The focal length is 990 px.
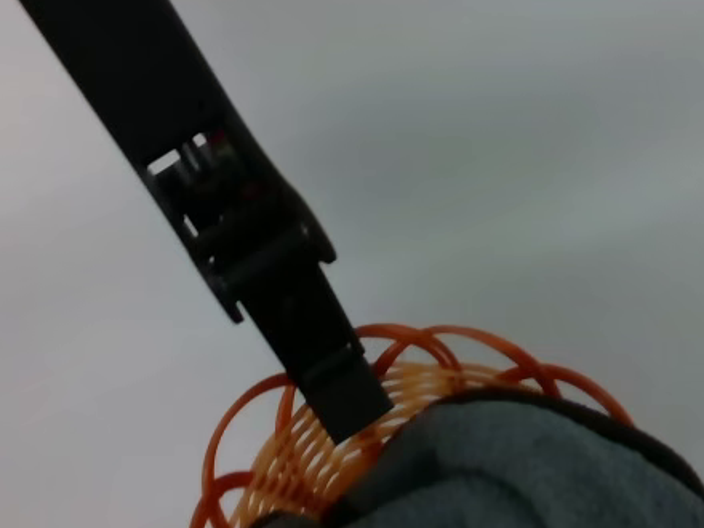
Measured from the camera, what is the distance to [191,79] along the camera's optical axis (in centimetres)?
16.6

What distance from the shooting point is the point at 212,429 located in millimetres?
357

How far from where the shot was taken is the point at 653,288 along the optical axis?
0.36 meters

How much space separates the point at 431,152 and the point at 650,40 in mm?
93

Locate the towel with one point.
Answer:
(519, 516)

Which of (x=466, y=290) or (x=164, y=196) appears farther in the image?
(x=466, y=290)

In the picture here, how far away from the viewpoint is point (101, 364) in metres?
0.36

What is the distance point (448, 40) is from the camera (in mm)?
386

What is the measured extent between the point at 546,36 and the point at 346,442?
21.8cm

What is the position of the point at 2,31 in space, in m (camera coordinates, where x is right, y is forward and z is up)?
(-0.140, 0.390, 0.093)

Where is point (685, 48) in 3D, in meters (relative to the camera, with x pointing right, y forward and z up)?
(0.125, 0.379, 0.081)

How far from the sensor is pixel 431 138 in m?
0.38

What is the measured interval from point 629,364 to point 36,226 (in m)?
0.22

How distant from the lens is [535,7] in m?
0.39

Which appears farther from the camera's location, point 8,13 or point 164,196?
point 8,13

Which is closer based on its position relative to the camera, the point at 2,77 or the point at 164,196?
the point at 164,196

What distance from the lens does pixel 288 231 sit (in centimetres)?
17.4

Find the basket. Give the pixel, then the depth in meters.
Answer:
[280,484], 0.220 meters

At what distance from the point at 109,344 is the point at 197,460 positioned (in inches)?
2.11
